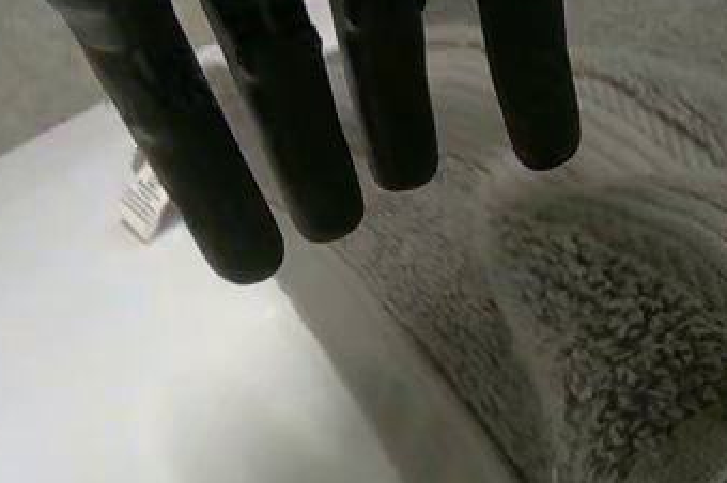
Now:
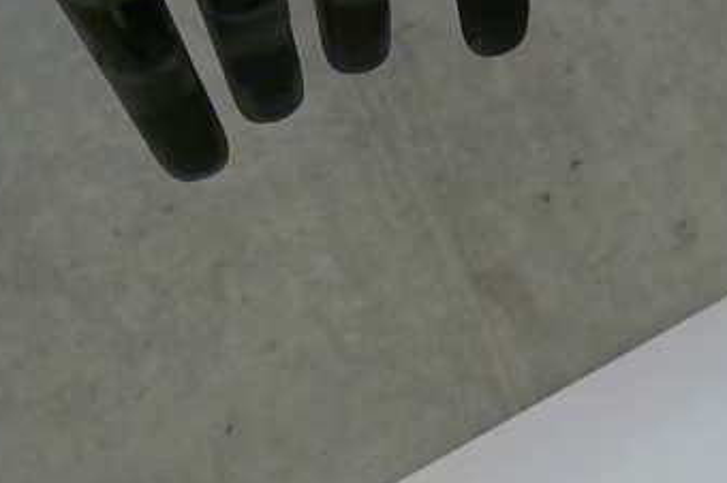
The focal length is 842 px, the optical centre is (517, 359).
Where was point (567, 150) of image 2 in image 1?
out of view
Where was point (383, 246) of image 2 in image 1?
out of view
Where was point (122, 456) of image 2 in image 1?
out of view
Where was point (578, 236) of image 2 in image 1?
out of view
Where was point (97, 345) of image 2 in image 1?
out of view
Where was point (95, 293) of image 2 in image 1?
out of view
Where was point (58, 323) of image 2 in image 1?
out of view
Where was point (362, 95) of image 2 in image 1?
out of view
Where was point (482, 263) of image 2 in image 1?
out of view
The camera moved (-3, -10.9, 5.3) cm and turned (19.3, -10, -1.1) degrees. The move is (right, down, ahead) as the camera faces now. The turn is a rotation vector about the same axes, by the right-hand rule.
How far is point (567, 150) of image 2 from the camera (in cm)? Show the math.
Same point in image 1: out of view, so can't triangulate
Depth ≈ 70.6 cm
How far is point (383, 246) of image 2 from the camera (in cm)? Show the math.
Same point in image 1: out of view, so can't triangulate
Depth ≈ 65.5 cm
